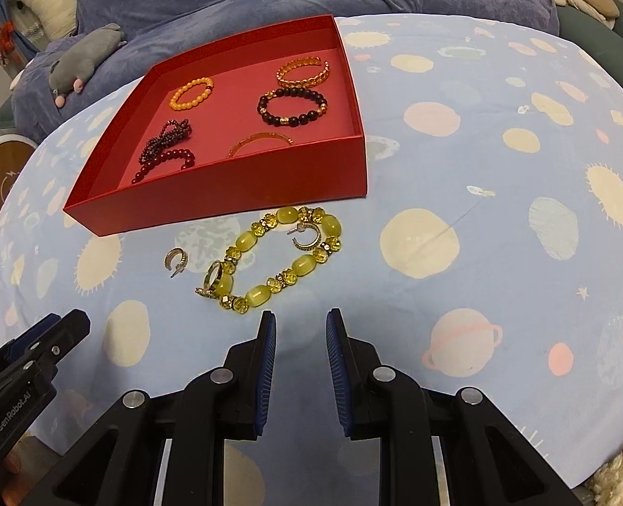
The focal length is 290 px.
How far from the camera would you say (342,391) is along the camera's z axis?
0.269 ft

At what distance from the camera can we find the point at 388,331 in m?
0.14

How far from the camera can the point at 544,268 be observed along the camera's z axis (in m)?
0.13

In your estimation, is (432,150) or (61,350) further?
(432,150)

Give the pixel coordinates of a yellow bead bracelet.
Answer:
(284, 257)

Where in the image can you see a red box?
[223,197]

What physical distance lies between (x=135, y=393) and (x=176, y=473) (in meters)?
0.03

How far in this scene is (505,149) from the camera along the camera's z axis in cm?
17.7

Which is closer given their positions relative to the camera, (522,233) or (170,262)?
(522,233)

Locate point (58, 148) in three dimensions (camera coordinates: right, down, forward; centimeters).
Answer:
(-48.9, -20.2, 37.6)

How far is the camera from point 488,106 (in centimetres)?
20.2

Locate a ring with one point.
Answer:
(214,279)

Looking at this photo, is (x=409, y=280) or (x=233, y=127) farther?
(x=233, y=127)

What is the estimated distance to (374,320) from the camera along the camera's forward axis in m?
0.14

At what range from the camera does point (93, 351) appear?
6.49 inches

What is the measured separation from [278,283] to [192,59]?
0.32m

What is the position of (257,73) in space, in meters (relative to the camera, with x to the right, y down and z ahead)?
(-0.060, -0.209, 0.288)

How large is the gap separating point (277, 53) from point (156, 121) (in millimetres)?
168

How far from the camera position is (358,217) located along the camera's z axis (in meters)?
0.17

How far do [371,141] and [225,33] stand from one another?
792 mm
